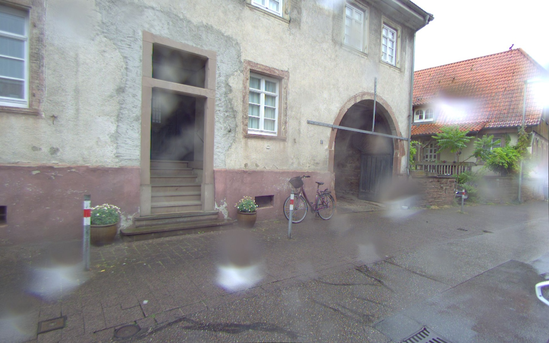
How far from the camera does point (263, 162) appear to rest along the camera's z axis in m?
7.05

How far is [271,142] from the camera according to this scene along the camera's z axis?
23.4 ft

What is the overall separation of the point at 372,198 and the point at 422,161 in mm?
9413

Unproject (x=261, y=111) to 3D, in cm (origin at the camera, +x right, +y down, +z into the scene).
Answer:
(-38, -152, 720)

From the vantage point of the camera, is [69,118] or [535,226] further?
[535,226]

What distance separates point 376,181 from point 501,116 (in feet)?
38.2

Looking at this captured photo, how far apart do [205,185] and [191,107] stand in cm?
262

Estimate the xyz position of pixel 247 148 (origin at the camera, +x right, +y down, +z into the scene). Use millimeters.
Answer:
(-694, -568, 6724)

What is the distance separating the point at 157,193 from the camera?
5.98 metres

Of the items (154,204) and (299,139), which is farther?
(299,139)

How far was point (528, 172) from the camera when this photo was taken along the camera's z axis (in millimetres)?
17283

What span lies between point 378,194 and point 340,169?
2.26 m

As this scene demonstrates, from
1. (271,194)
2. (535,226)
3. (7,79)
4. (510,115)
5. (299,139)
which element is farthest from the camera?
(510,115)

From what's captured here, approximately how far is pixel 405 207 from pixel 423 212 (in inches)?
45.0

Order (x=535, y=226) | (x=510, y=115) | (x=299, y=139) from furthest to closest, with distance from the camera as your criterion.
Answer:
(x=510, y=115) → (x=535, y=226) → (x=299, y=139)

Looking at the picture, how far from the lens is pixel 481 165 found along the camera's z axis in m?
15.7

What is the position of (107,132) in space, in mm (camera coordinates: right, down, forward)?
(-2995, -703, 5001)

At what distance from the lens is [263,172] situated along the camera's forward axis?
6986 millimetres

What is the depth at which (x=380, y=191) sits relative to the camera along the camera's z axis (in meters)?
11.4

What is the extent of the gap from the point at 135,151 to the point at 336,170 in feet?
31.9

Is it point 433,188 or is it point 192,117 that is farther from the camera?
point 433,188

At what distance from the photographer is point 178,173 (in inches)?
276

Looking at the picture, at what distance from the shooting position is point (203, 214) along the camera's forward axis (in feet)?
19.9
